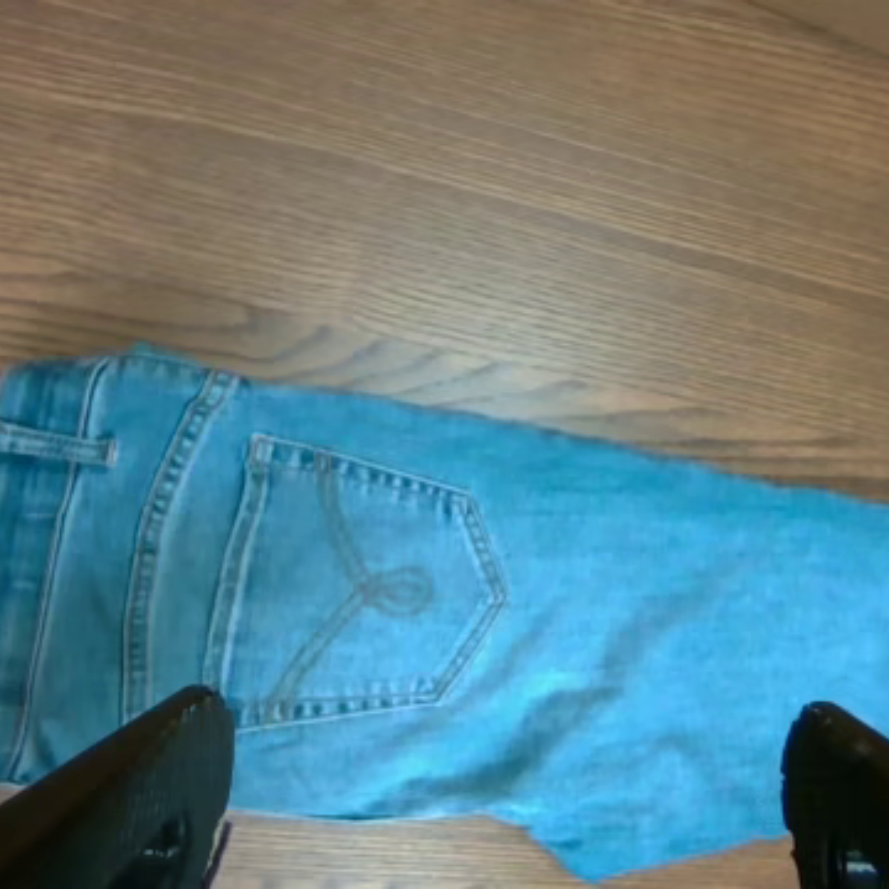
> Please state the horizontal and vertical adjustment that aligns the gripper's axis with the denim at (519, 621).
0.3 cm right, then 21.1 cm down.
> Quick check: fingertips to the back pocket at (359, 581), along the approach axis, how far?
27.5 cm forward.
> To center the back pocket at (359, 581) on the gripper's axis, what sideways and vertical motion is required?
8.1 cm left, then 17.6 cm down.
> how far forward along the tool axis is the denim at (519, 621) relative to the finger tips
About 28.7 cm.
